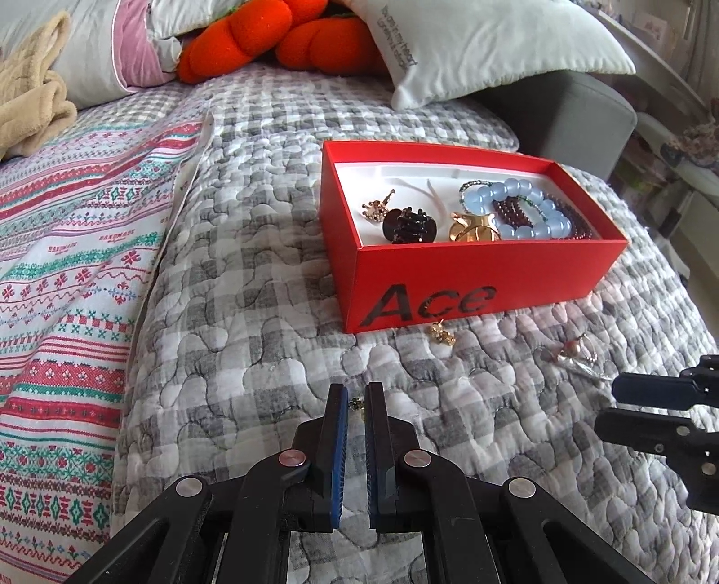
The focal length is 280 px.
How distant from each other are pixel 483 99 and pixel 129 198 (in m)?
0.573

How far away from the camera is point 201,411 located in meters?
0.131

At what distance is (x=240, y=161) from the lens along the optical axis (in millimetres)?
263

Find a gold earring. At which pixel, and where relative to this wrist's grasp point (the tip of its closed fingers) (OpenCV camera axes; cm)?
(443, 335), offset (4.3, -1.8, 3.8)

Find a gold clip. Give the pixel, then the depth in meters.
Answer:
(472, 229), 0.155 meters

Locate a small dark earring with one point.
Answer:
(357,404)

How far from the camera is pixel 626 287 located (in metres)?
0.218

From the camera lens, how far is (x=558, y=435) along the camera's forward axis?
5.39 inches

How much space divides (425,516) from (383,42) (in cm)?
55.7

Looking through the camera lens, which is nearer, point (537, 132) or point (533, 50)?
point (533, 50)

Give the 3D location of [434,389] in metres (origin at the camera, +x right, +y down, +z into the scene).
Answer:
(0.035, 0.041, 0.149)

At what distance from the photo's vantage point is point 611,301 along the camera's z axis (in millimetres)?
203

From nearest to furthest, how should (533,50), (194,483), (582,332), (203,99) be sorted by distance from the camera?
1. (194,483)
2. (582,332)
3. (533,50)
4. (203,99)

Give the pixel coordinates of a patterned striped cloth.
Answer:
(67, 269)

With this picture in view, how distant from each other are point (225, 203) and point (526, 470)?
25.3cm

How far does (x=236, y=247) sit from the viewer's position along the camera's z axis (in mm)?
194

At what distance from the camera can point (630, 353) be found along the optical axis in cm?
17.4

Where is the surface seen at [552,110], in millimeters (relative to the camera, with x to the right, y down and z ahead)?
(267, -267, 346)

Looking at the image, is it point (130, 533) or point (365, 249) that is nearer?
point (130, 533)

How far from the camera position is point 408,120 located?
38.3 cm

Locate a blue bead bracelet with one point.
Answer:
(521,202)

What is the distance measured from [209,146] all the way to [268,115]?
106 mm
